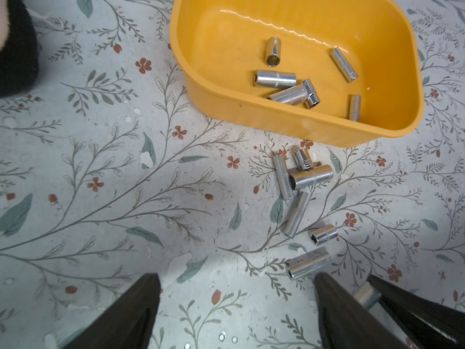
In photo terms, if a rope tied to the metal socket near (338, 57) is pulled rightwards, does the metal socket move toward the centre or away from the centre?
away from the centre
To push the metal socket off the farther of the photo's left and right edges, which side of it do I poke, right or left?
right
